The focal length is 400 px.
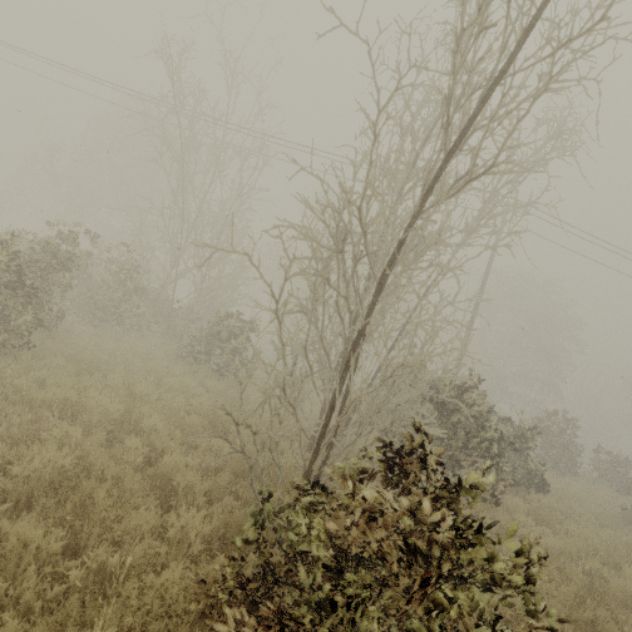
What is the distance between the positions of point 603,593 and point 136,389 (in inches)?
399

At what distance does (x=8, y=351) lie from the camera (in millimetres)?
10187

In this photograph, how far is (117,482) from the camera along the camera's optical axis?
20.2ft

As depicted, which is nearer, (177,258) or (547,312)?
(177,258)

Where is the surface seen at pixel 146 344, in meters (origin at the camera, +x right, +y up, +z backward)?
(-6.57, -1.02, -16.46)

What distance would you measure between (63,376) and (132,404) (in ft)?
5.13

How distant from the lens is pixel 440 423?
976 centimetres

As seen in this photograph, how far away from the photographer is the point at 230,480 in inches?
287

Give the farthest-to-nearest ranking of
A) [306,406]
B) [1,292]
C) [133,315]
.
1. [133,315]
2. [306,406]
3. [1,292]

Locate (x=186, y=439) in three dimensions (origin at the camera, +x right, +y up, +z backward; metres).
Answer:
(-2.55, -2.43, -8.50)

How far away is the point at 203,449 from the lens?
796 centimetres

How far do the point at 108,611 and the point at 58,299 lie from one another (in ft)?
38.2

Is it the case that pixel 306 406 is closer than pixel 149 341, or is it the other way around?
pixel 306 406

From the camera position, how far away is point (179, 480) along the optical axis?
6.13 meters

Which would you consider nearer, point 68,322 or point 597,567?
point 597,567

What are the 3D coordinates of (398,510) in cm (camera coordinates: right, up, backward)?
(52, -120, -255)

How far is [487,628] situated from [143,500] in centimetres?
475

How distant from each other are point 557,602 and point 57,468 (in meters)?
7.73

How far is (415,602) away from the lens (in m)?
2.16

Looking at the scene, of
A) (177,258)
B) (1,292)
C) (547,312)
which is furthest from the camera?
(547,312)

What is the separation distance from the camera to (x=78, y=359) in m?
11.1
